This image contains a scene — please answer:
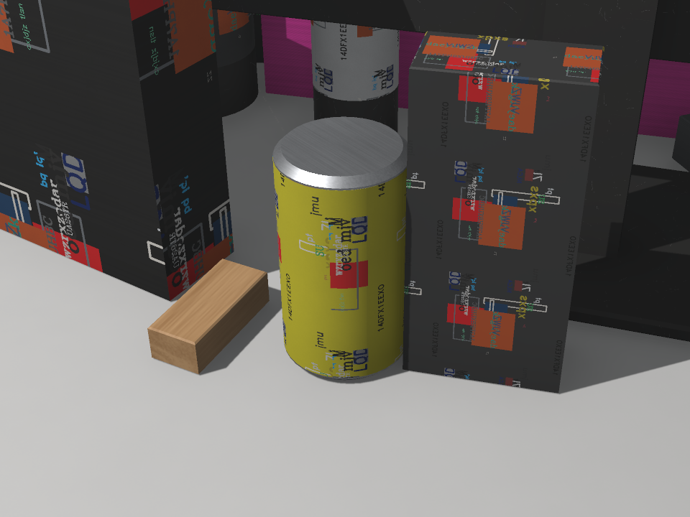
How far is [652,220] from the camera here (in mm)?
653

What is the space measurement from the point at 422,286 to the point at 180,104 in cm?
16.1

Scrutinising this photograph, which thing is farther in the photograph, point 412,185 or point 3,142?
point 3,142

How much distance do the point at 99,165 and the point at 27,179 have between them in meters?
0.070

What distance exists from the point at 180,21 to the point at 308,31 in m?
0.257

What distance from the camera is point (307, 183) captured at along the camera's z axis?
0.485 m

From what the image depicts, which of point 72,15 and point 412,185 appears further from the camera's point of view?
point 72,15

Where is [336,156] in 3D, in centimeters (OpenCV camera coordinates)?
(-0.4, -4.7, 49.7)

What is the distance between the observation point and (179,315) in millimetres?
564

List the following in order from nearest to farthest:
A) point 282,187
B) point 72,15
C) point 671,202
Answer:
point 282,187 < point 72,15 < point 671,202

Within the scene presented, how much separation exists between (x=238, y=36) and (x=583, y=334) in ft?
1.136

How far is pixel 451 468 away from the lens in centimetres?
50.1

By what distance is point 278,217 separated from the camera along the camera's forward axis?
51.7 cm

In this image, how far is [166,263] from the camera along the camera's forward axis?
59.5 centimetres

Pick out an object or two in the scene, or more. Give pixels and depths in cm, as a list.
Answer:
- block (208, 316): 56.3 cm
- box (495, 204): 48.7 cm

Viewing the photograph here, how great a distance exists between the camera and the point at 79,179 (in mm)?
600

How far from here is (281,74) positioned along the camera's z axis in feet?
2.670

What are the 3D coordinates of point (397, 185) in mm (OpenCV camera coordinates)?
(24, -34, 495)
